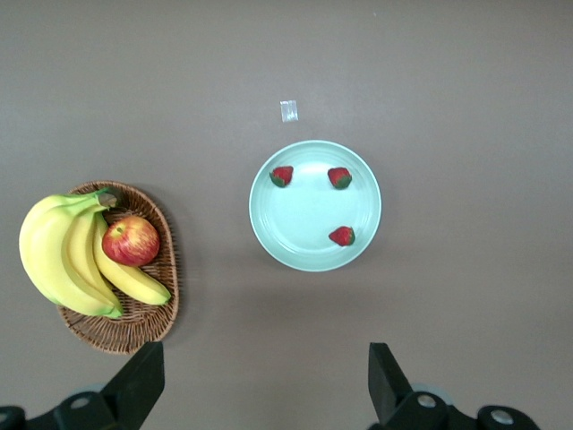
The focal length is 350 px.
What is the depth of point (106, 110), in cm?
54.2
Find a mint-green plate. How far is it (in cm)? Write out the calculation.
Pixel: (295, 217)
Endpoints: (249, 206), (381, 206)
Size in the image = 381 − 249 = 132 px
True size ≈ 19.8 cm
Depth = focal length × true size ÷ size in the image = 350 × 19.8 ÷ 132 = 52.5 cm
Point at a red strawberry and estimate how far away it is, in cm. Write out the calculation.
Pixel: (343, 235)
Endpoints: (334, 241), (353, 231)
Size in the image = √((353 − 334)² + (241 − 231)²) = 21 px
True size ≈ 3.2 cm
Depth = focal length × true size ÷ size in the image = 350 × 3.2 ÷ 21 = 53.3 cm
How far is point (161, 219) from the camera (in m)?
0.53
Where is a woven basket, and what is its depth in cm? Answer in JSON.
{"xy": [144, 322], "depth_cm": 56.9}
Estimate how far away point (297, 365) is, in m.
0.58
